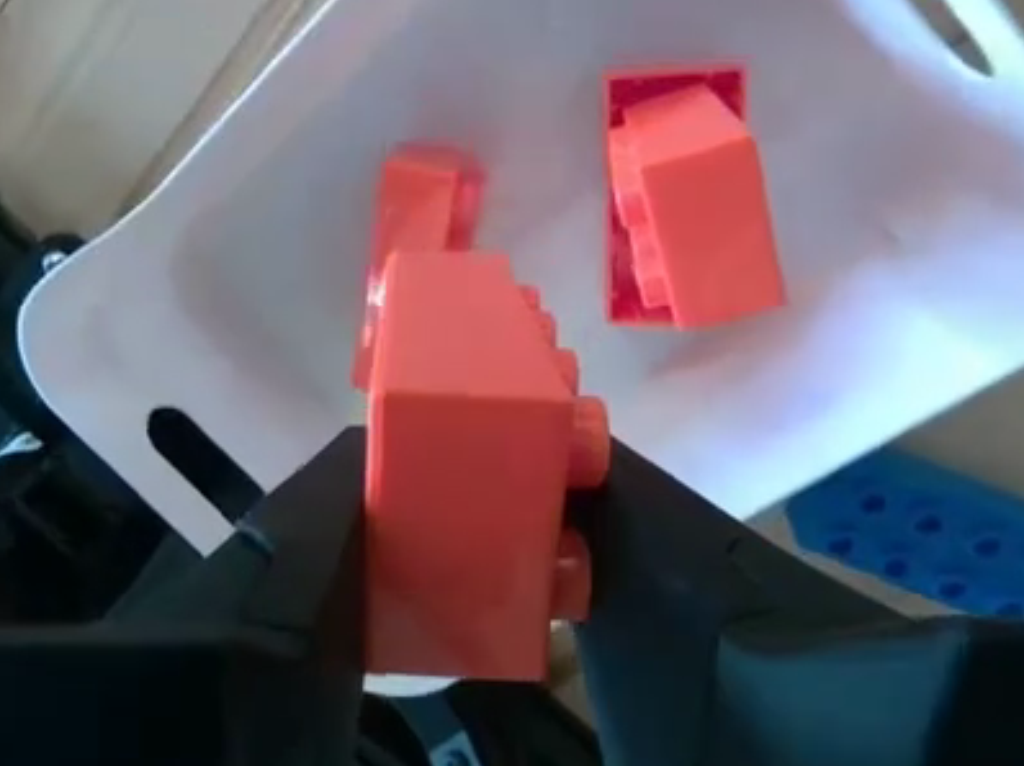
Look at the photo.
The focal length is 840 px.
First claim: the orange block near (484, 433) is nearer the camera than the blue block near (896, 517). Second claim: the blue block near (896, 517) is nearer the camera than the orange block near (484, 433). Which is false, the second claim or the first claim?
The second claim.
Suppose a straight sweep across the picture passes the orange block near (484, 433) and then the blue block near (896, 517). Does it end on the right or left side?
Right.
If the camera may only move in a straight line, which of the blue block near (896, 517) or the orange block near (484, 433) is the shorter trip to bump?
The orange block.
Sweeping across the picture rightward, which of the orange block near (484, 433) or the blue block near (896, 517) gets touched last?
The blue block.
